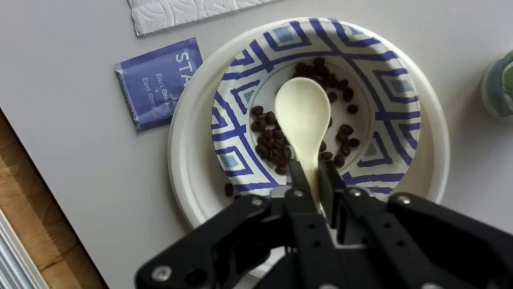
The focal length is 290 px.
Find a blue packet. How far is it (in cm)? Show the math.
Position in the image: (160, 84)
Endpoints: (154, 50), (174, 109)
Span in the image = √((174 - 154)² + (109 - 50)²) = 62 px
Real span ≈ 5.2 cm
Depth = focal length · real span / span in the image = 290 · 5.2 / 62 = 24.3 cm
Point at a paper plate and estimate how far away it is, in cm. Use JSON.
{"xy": [434, 140], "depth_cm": 22.5}
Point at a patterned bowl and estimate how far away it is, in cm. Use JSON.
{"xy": [396, 92], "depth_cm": 20.6}
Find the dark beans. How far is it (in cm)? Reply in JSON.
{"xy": [272, 144], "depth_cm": 24.8}
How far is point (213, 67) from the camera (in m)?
0.230
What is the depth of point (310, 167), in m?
0.172
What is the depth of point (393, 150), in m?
0.214
